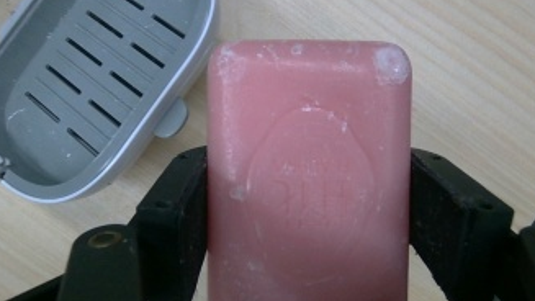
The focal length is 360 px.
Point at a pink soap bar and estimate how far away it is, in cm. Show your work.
Position in the image: (310, 97)
Edge pixels: (208, 188), (408, 188)
Apparent size = 408 - 208 = 200 px
Actual size: about 4.8 cm
Distance from the camera = focal length * actual size / apparent size = 360 * 4.8 / 200 = 8.6 cm
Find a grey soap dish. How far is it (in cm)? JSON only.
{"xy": [69, 74], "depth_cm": 16.8}
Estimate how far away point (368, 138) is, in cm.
8.2
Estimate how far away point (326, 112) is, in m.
0.081
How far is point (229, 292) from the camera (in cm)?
8.4
